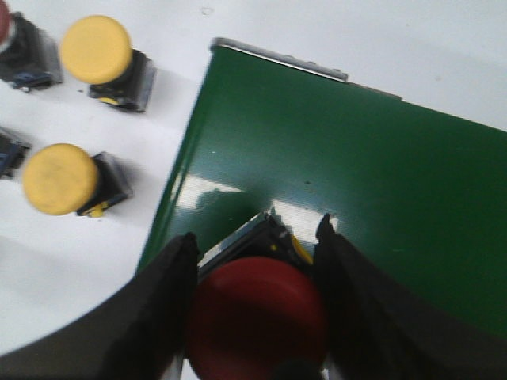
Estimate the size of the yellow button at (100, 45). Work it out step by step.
Actual size ≈ 3.7 cm
Endpoints: (72, 74), (121, 25)
Size in pixels = √((121 - 72)² + (74 - 25)²) = 69 px
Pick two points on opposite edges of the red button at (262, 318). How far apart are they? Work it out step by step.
Actual size ≈ 3.6 cm
Endpoints: (188, 318), (325, 318)
Size in pixels = 325 - 188 = 137 px
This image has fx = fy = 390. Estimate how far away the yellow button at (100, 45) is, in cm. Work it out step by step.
Depth = focal length × actual size / size in pixels = 390 × 3.7 / 69 = 20.9 cm
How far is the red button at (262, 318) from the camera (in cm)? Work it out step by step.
Depth = focal length × actual size / size in pixels = 390 × 3.6 / 137 = 10.2 cm
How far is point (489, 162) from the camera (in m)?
0.22
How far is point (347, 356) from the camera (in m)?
0.09
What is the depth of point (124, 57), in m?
0.21
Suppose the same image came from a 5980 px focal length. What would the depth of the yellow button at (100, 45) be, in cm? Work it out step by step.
Depth = focal length × actual size / size in pixels = 5980 × 3.7 / 69 = 320.7 cm
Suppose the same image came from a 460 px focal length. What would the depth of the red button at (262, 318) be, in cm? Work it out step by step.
Depth = focal length × actual size / size in pixels = 460 × 3.6 / 137 = 12.1 cm
